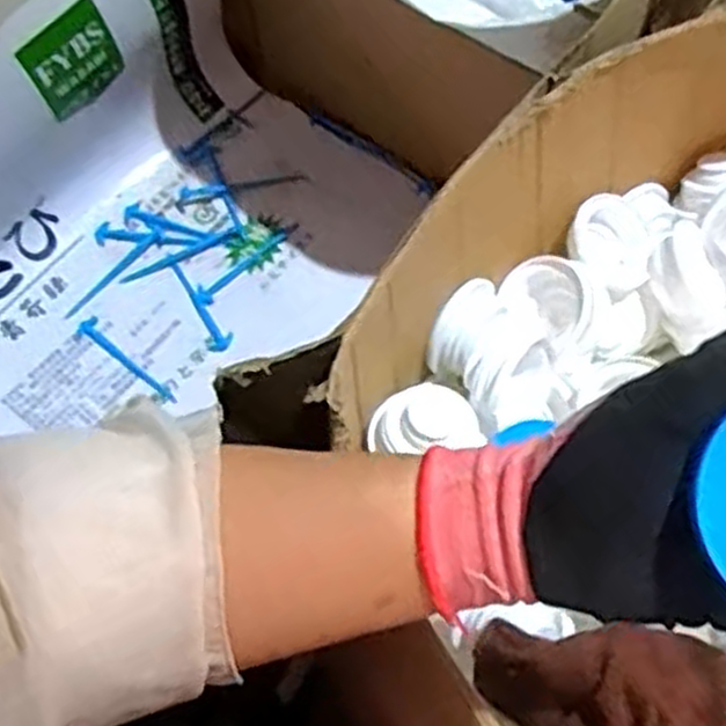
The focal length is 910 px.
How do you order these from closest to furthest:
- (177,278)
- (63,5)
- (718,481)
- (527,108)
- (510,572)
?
(718,481), (510,572), (527,108), (63,5), (177,278)

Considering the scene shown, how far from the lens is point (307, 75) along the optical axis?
1026mm

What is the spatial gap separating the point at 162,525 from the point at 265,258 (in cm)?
63.0

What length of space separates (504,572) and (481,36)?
48.7 cm

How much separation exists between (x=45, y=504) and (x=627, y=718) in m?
0.327

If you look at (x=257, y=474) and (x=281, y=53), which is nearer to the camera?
(x=257, y=474)

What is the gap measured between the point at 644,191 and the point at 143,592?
0.523 meters

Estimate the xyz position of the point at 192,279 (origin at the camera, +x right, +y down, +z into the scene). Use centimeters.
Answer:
(-17.4, -8.7, 94.4)

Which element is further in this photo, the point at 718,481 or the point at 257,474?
the point at 257,474

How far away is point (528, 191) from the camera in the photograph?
623mm

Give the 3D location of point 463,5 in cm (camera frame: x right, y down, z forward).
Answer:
(7.9, -28.2, 69.3)

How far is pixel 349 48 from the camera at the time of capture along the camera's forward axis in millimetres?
1000

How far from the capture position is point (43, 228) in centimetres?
94.0

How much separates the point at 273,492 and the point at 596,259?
41.4cm

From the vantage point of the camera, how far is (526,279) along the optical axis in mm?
665

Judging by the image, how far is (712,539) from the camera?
28.6 cm

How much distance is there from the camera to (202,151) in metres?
1.000

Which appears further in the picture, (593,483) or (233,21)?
(233,21)

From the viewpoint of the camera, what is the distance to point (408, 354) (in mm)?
596

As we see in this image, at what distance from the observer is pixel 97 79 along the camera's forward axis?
868 millimetres

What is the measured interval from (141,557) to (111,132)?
0.689 m

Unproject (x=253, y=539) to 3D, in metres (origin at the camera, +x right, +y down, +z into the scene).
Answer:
(-0.039, 0.063, 0.338)

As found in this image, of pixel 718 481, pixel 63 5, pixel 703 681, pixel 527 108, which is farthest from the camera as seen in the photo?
pixel 63 5
